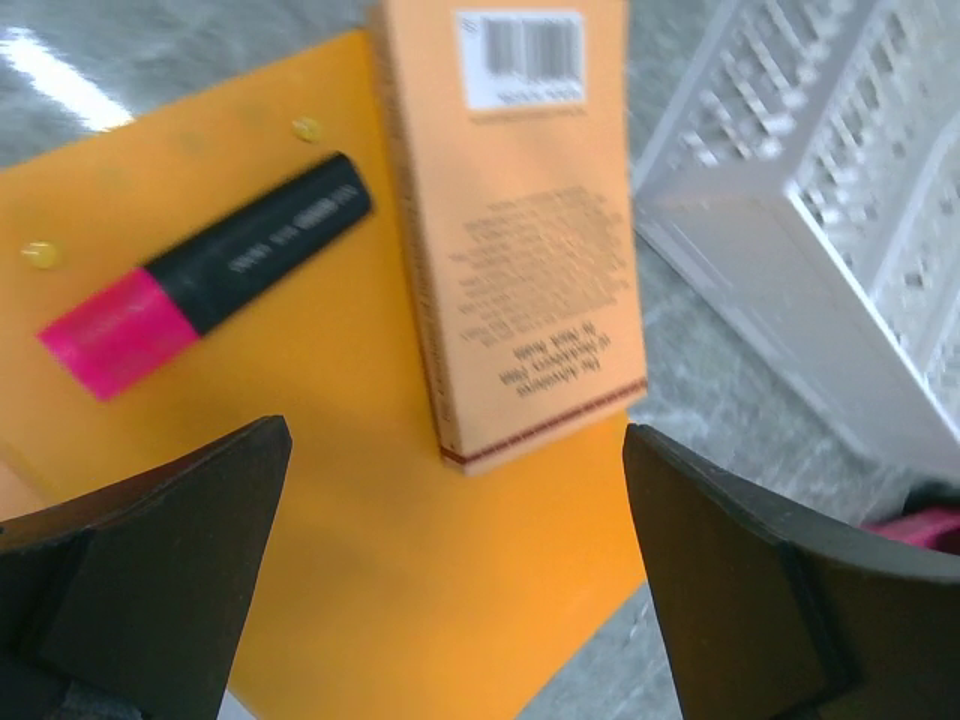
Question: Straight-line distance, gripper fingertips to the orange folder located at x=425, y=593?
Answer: Approx. 14.0 centimeters.

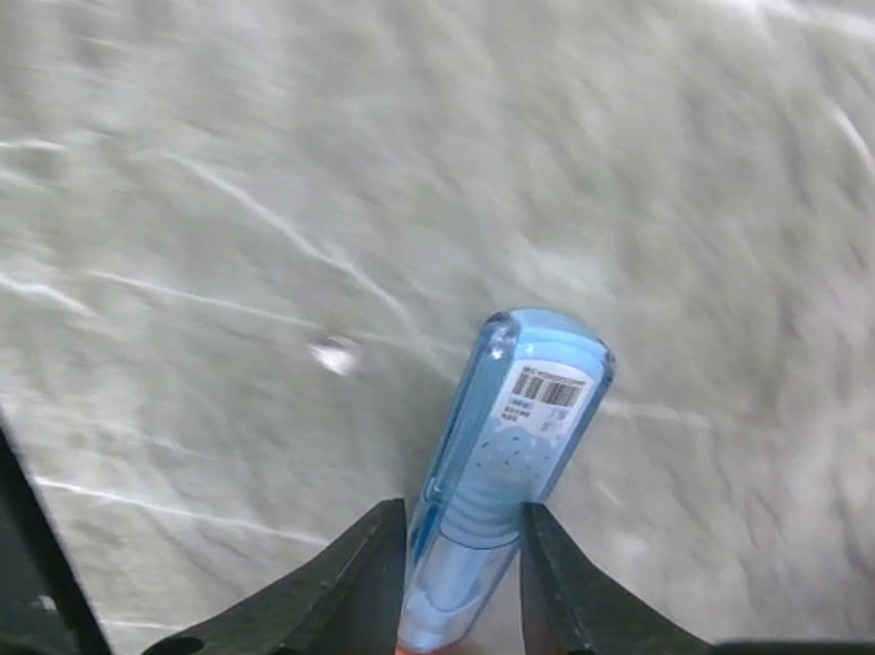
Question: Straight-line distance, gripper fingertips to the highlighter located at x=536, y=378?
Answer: Approx. 3.7 centimeters.

